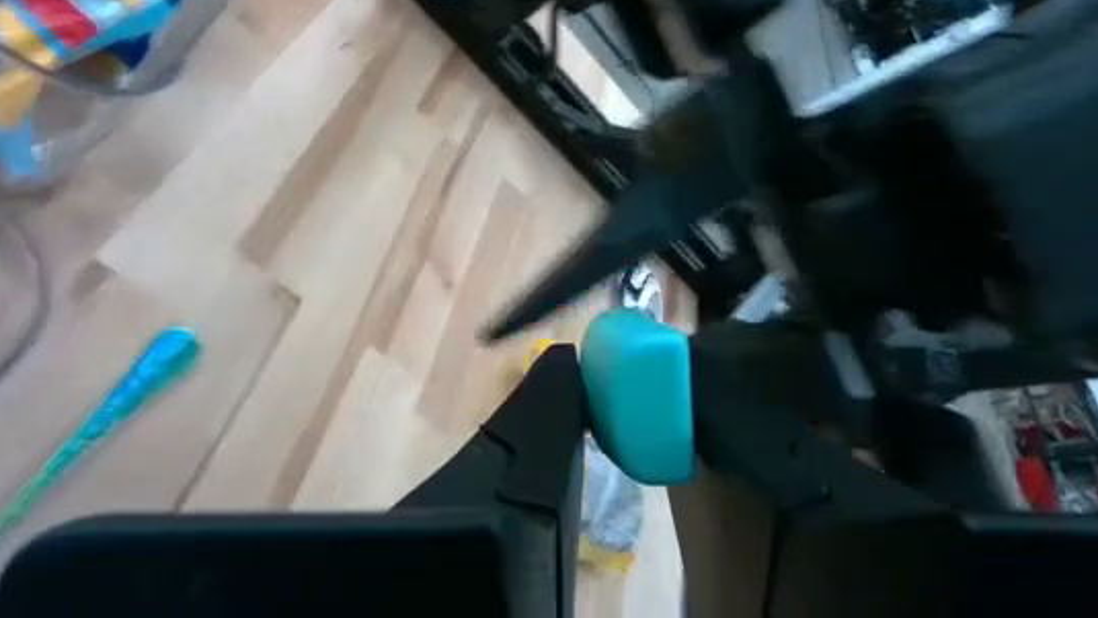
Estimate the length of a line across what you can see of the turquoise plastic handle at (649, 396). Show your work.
Physical size ≈ 1.3 cm
Edges: (587, 400), (689, 394)
Size in the image = √((689 − 587)² + (400 − 394)²) = 102 px
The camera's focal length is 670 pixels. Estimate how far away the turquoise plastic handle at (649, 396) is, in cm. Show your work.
Depth = focal length × physical size / size in the image = 670 × 1.3 / 102 = 8.5 cm
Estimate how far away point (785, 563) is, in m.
0.058
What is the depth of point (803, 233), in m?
0.161
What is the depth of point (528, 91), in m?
0.570
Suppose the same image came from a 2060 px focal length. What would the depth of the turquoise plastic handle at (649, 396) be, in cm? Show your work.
Depth = focal length × physical size / size in the image = 2060 × 1.3 / 102 = 26.3 cm
